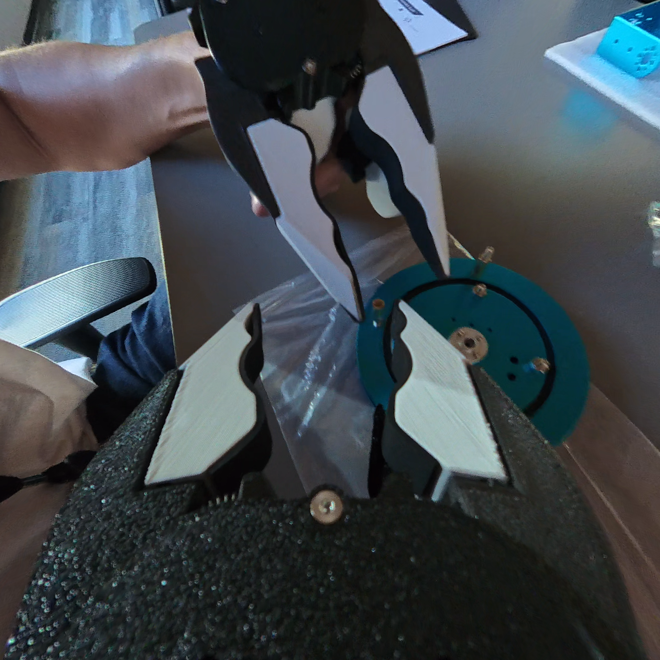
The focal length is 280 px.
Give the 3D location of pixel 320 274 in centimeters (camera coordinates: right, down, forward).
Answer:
(-0.5, -2.8, 13.9)

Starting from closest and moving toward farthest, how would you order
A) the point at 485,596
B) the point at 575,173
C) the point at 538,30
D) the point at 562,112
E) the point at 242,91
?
the point at 485,596 < the point at 242,91 < the point at 575,173 < the point at 562,112 < the point at 538,30

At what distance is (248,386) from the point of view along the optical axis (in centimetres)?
8.6

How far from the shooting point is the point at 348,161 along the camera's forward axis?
170mm

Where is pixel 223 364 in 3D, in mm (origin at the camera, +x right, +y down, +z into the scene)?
(-35, 11, 91)

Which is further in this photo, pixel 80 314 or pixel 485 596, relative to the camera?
pixel 80 314

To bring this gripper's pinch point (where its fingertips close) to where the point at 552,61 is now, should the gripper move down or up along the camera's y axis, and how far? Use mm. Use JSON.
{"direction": "up", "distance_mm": 266}

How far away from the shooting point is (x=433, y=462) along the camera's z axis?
6.3 cm

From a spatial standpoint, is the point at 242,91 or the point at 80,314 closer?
the point at 242,91

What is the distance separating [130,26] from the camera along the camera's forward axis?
87.87 inches

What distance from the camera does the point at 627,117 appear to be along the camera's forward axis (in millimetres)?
246

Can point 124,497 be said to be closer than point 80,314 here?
Yes

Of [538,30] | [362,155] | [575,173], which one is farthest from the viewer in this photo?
[538,30]

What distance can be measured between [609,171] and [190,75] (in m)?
0.349

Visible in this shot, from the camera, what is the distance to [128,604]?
4.1 cm

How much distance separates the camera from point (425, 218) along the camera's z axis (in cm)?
13.8

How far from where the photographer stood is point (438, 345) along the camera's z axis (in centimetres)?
9.9

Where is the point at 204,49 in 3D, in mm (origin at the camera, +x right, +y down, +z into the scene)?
(-97, -215, 213)

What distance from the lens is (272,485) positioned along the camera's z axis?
160 mm

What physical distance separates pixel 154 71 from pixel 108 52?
0.147 ft

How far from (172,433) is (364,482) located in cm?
12.0

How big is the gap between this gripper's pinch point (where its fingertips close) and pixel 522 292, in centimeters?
11.6

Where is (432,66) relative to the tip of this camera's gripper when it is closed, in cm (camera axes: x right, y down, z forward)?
(11.5, -27.8, 15.6)

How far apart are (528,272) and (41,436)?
1.393ft

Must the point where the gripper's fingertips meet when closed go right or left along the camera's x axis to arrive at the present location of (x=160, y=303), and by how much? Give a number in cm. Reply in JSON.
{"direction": "left", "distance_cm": 22.6}

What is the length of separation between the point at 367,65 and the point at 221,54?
0.211 ft

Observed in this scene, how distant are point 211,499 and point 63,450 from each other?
0.999 ft
